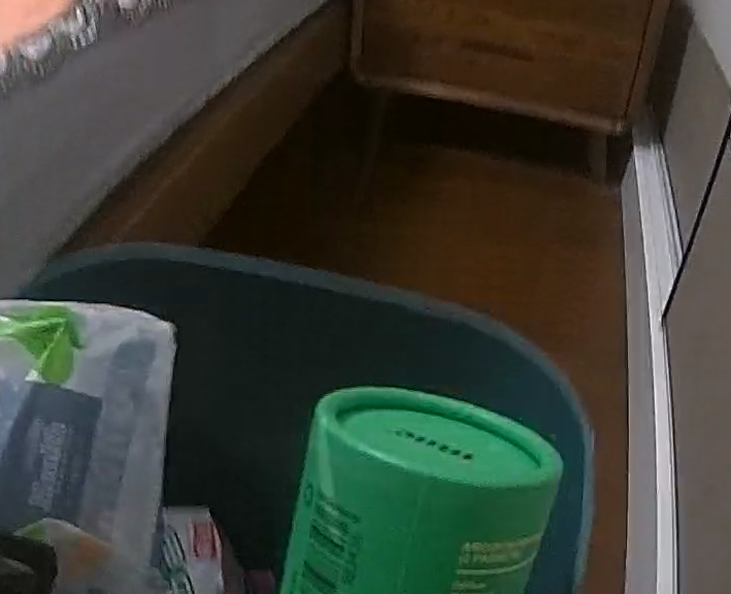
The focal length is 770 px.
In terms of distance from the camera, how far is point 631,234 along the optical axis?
1.08 m

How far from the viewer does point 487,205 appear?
1.18 meters

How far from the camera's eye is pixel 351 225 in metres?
1.11

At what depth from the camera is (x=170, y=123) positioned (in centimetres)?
72.6

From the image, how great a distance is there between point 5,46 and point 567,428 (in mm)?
437

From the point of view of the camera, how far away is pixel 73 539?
182 mm

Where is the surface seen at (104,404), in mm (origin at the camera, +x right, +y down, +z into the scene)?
(-68, 26, 191)

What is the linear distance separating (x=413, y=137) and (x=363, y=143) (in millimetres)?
96

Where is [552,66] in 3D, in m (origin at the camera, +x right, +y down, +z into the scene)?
(0.290, -0.380, 1.171)

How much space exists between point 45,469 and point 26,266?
0.40 meters

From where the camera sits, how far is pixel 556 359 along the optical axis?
3.006ft

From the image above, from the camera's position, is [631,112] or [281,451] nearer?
[281,451]

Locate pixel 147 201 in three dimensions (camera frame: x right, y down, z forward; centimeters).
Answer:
(-19.4, -9.1, 66.9)

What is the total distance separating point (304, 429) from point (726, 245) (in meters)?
0.50

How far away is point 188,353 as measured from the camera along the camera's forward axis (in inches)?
12.48

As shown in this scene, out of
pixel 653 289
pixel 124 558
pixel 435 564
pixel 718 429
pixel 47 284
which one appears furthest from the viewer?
pixel 653 289

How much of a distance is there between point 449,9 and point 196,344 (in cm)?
98.9

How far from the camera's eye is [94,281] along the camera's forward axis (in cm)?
29.2

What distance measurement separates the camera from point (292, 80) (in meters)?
1.01

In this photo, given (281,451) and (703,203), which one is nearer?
(281,451)

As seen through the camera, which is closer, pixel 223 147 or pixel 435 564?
pixel 435 564

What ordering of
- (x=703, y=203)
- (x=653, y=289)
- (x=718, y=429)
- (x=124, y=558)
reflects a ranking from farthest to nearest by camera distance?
(x=653, y=289) → (x=703, y=203) → (x=718, y=429) → (x=124, y=558)

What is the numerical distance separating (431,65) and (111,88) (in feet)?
2.39
